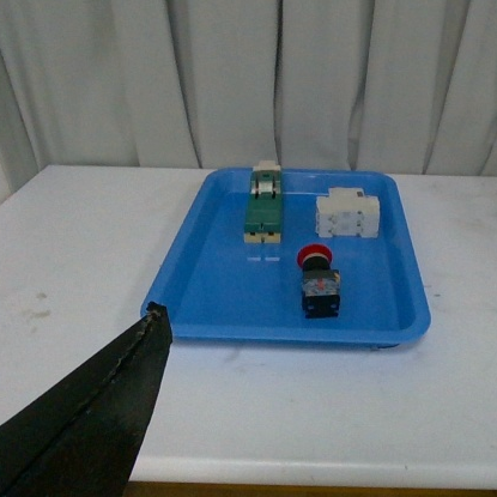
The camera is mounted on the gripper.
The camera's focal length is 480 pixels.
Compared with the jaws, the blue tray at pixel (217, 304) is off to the left.
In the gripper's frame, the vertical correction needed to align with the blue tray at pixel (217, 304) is 24.9 centimetres down.
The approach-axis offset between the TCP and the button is 29.5 centimetres.
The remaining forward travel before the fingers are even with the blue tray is 29.7 centimetres.
